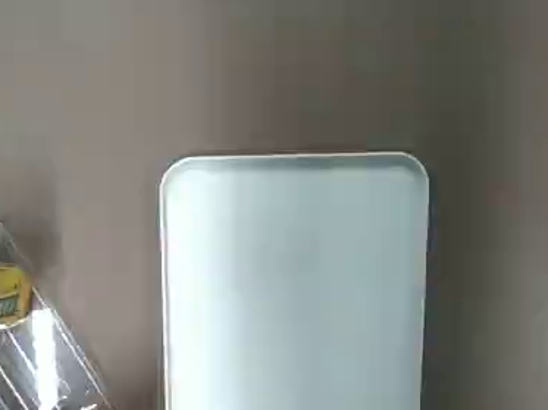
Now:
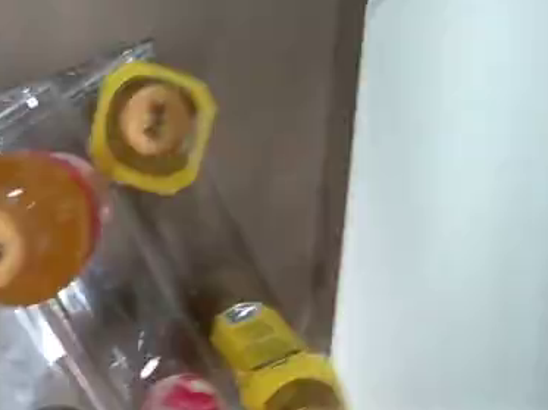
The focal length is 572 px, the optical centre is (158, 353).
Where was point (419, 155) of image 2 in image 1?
[221, 295]
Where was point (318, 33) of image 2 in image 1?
[129, 208]
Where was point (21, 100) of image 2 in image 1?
out of view
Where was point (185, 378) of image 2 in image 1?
out of view
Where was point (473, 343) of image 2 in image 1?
out of view
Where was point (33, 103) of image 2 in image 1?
out of view
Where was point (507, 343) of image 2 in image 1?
out of view
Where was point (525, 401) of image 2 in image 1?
out of view
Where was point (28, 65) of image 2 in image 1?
out of view
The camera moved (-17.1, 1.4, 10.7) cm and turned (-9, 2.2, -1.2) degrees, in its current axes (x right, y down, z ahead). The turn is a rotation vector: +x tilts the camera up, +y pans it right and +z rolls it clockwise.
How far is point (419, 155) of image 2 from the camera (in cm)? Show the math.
Match in image 1: (221, 295)
Lens distortion: small
Without the rotation = (221, 295) rotated by (9, -2.2, 1.2) degrees = (202, 204)
Shift in x = 202 - 419 = -217 px
Pixels from centre = 202 - 158 = 44 px
Depth = (focal length * move right - pixels from centre * move ahead) / shift = (572 * (-17.1) - 44 * 10.7) / (-217) = (-9781.2 - 470.8) / (-217) = -10252 / (-217) = 47.2 cm
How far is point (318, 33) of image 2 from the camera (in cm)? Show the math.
Match in image 1: (129, 208)
Lens distortion: small
Without the rotation = (129, 208) rotated by (9, -2.2, 1.2) degrees = (109, 106)
Shift in x = 109 - 318 = -209 px
Pixels from centre = 109 - 158 = -49 px
Depth = (focal length * move right - pixels from centre * move ahead) / shift = (572 * (-17.1) - (-49) * 10.7) / (-209) = (-9781.2 - (-524.3)) / (-209) = -9256.9 / (-209) = 44.3 cm
